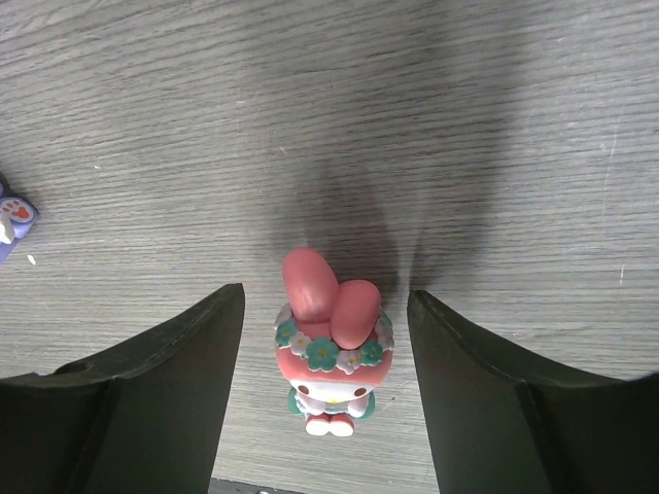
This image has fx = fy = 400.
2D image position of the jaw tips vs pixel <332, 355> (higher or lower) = higher
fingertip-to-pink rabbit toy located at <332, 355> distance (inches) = 1.1
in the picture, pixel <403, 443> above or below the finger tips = below
